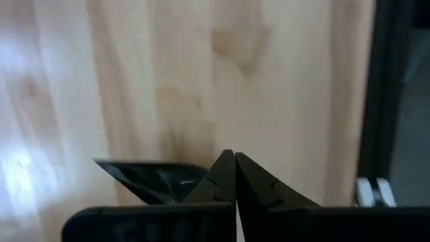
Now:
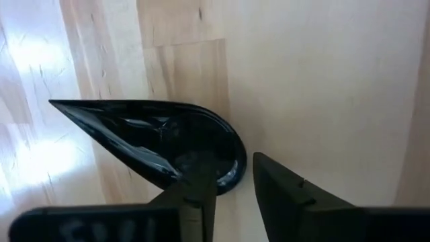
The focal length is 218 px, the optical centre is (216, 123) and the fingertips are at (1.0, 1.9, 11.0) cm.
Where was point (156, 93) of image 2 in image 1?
[167, 155]
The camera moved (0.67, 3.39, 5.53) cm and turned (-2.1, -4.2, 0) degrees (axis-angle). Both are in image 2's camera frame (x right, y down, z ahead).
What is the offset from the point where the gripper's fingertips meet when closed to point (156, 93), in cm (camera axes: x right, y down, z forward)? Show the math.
Same point in image 1: (167, 155)
Lens distortion: small
Corrected for the turn = (167, 155) rotated by (2.1, 4.2, 0) degrees = (184, 146)
Parallax in y = 146 - 93 = 53 px
Pixels from centre = 146 - 123 = 23 px
Depth = (focal length * move down - pixels from centre * move ahead) / parallax = (218 * 3.39 - 23 * 5.53) / 53 = (739.02 - 127.19) / 53 = 611.83 / 53 = 11.5 cm
Right of the camera = (x - centre x) * depth / focal length = (156 - 216) * 11.5 / 218 = -3.2 cm
Down from the camera = (y - centre y) * depth / focal length = (93 - 123) * 11.5 / 218 = -1.6 cm
From the fingertips = (right, down, depth) - fingertips = (-3.2, -1.6, 11.5) - (1.0, 1.9, 11.0) = (-4.2, -3.5, 0.5) cm
Would the fingertips close on that exact spot? no
